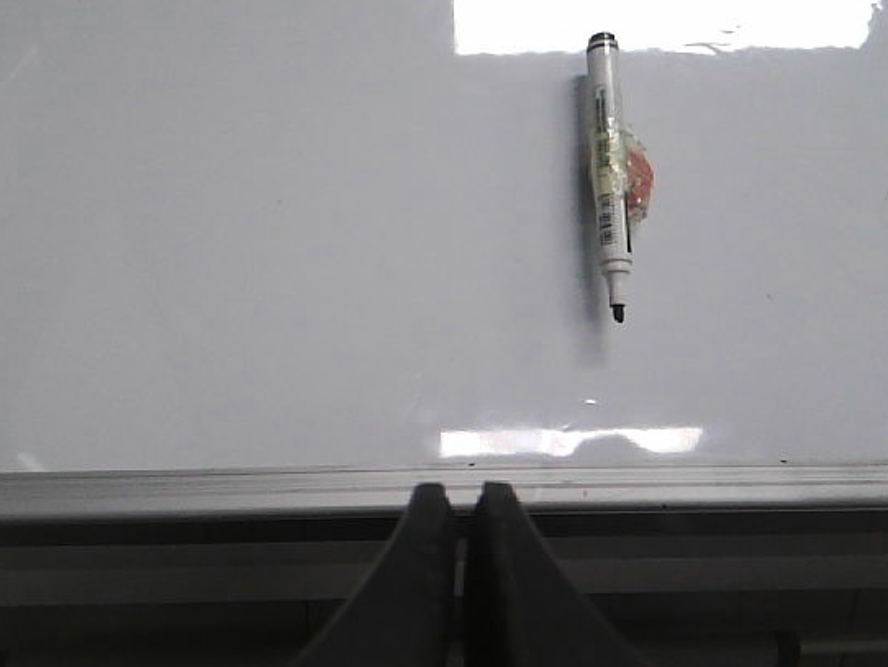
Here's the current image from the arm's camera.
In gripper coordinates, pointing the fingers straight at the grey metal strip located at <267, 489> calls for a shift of 0.078 m left and 0.113 m down.
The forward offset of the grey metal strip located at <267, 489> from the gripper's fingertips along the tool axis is 0.190 m.
